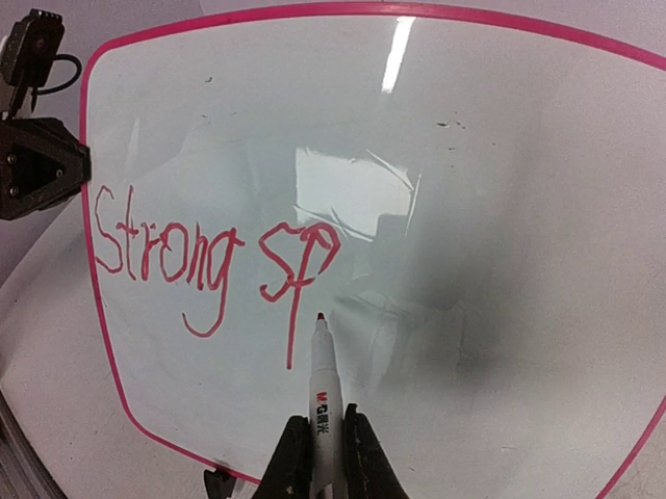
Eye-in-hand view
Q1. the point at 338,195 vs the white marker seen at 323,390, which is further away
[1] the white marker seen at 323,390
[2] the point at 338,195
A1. 2

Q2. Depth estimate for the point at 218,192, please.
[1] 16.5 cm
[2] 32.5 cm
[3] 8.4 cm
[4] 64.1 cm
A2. 1

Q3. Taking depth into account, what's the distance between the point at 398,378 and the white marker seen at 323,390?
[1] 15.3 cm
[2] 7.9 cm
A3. 2

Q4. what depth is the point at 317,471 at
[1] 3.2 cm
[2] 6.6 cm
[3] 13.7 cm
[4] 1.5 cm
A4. 2

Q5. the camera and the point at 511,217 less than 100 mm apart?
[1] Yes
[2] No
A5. 2

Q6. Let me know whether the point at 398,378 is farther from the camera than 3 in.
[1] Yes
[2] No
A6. 1

